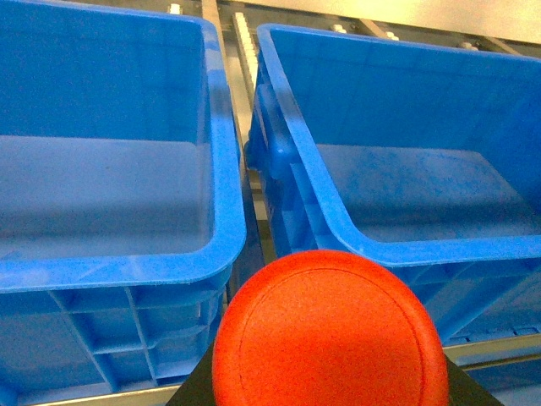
Query: is the mushroom-head push-button switch at x=329, y=334 closer than 3 centimeters to the camera
Answer yes or no.
Result: no
Query: How far into the scene is pixel x=353, y=244, counting from the camera?
Result: 16.9 centimeters
Query: I'd like the distance from the camera to pixel x=390, y=197.
Result: 47.1 centimeters
Query: Tell me whether pixel x=317, y=156 is closer to the camera than pixel x=62, y=288. Answer yes or no.
Result: no
Query: What's the camera's distance to pixel x=368, y=121?
Result: 49.3 centimeters
Query: which is nearer, pixel x=290, y=125 or pixel x=30, y=205
Result: pixel x=290, y=125
Query: how far away is pixel x=390, y=197 from the mushroom-head push-button switch at x=329, y=334
Result: 43.2 centimeters
Query: Tell me the distance between pixel x=62, y=288 and pixel x=30, y=205.
Result: 29.0 centimeters
